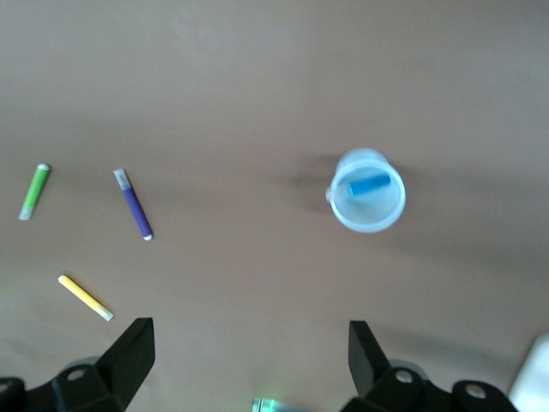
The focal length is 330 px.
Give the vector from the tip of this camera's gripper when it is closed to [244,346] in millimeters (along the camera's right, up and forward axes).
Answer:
(-51, -213, 485)

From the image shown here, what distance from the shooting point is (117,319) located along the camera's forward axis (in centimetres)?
69.1

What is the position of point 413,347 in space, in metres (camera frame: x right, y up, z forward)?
(0.240, -0.246, 0.579)

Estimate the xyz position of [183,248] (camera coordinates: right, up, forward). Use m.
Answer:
(-0.169, -0.074, 0.600)

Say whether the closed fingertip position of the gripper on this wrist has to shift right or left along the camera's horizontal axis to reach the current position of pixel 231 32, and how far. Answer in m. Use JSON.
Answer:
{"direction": "left", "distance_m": 0.053}

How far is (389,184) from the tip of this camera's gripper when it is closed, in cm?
36.4

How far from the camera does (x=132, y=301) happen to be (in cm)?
66.6

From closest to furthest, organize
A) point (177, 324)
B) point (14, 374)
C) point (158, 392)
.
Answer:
1. point (177, 324)
2. point (158, 392)
3. point (14, 374)

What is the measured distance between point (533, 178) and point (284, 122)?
356mm

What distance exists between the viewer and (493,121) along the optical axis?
440mm

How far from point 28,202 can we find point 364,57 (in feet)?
2.115

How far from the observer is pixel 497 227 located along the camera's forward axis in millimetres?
485

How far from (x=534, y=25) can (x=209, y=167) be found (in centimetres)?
46.9

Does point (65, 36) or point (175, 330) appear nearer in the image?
point (65, 36)

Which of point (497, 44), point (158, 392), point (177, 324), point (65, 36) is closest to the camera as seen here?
point (497, 44)

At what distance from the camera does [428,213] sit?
497 mm

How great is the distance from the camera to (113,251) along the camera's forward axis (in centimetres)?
63.3

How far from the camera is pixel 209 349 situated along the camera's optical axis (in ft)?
2.197

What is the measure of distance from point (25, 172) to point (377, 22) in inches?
25.56

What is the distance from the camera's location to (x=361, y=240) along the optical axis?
53.2 cm

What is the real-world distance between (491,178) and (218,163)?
0.404m

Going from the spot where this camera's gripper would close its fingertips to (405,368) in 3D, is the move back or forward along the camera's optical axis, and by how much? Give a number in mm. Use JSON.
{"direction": "back", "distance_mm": 54}

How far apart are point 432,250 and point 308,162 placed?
0.237 meters

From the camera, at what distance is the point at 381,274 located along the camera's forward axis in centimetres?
54.4

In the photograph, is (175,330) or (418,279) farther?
(175,330)

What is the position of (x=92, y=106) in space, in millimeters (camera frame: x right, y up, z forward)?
(-303, 167, 542)
